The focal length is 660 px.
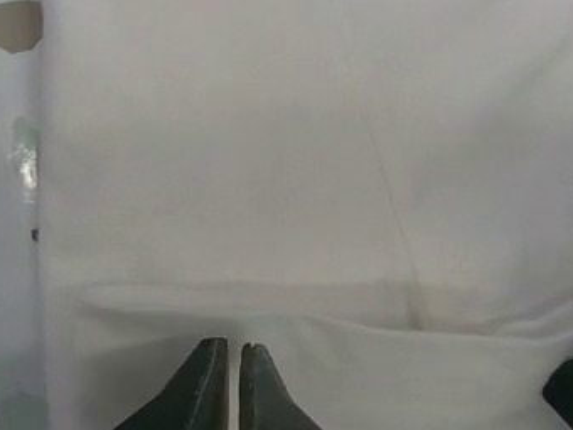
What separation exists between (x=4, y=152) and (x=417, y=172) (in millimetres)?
113

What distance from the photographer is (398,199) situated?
19.3 cm

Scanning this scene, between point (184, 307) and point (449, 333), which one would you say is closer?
point (184, 307)

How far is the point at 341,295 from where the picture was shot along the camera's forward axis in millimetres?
185

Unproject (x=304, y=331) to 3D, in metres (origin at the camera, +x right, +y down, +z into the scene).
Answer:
(0.005, 0.032, 0.178)

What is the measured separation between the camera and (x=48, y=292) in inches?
6.10

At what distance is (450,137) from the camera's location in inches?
7.97

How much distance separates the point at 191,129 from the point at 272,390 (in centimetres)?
8.1

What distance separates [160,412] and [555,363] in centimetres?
15.3

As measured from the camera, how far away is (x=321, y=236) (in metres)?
0.183

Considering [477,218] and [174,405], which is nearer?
[174,405]

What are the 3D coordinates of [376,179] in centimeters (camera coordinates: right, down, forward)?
(2.6, -1.0, 19.0)

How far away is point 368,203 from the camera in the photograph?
0.189m

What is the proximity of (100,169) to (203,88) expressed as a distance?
1.32 inches

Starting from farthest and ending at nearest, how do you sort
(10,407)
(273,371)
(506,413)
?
(506,413)
(10,407)
(273,371)

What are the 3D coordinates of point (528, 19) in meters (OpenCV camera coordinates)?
(0.079, -0.064, 0.219)

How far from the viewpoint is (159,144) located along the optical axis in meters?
0.164

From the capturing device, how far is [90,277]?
0.158 m

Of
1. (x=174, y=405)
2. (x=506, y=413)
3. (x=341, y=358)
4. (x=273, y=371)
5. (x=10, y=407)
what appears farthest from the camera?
(x=506, y=413)

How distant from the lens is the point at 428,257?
0.197 meters

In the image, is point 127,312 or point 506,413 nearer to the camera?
point 127,312

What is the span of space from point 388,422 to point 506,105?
107 millimetres

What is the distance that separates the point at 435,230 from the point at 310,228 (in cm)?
4.2
